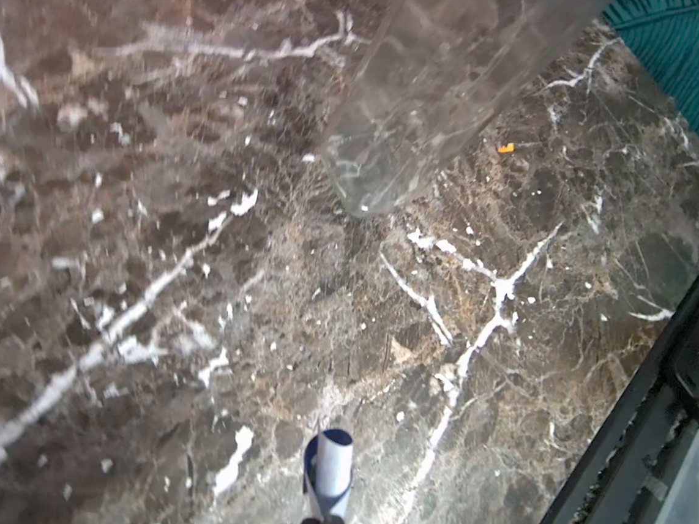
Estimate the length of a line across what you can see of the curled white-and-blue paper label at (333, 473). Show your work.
True size ≈ 1.1 cm
Endpoints: (303, 473), (352, 473)
Apparent size = 352 - 303 = 49 px
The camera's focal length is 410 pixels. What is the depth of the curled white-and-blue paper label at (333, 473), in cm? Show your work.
Depth = focal length × true size / apparent size = 410 × 1.1 / 49 = 9.2 cm
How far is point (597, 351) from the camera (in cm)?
30.5
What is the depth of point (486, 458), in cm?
24.1
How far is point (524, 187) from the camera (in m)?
0.336
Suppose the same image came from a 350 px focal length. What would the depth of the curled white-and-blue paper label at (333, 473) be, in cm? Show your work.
Depth = focal length × true size / apparent size = 350 × 1.1 / 49 = 7.9 cm
